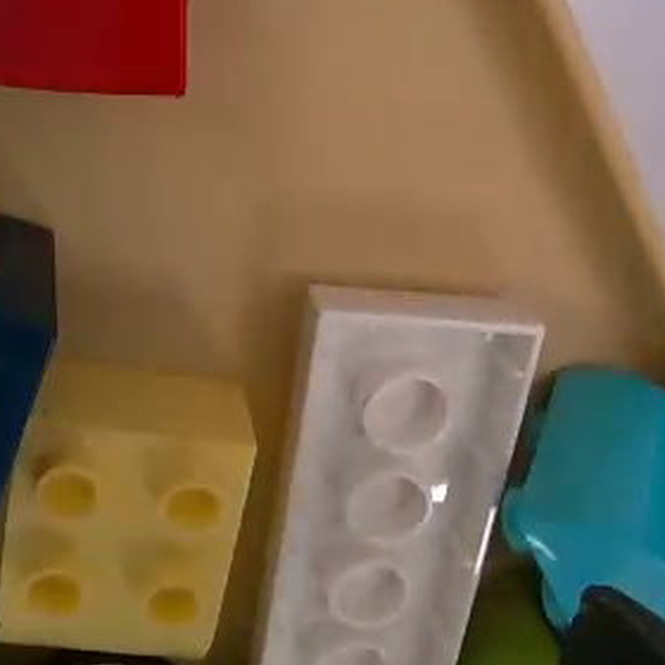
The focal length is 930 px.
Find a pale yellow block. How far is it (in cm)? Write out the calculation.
Position in the image: (124, 509)
Opposite edges: (104, 650), (147, 370)
Span in the image = sqrt((147 - 104)**2 + (650 - 370)**2) = 283 px
True span ~ 4.2 cm
Depth = focal length * true span / span in the image = 930 * 4.2 / 283 = 13.8 cm
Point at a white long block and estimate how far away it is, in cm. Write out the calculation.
Position in the image: (385, 545)
Opposite edges: (275, 544), (479, 576)
Span in the image = sqrt((479 - 275)**2 + (576 - 544)**2) = 206 px
True span ~ 3.3 cm
Depth = focal length * true span / span in the image = 930 * 3.3 / 206 = 14.9 cm
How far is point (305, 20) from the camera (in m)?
0.123
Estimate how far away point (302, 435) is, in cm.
13.9
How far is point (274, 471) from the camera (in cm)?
15.0
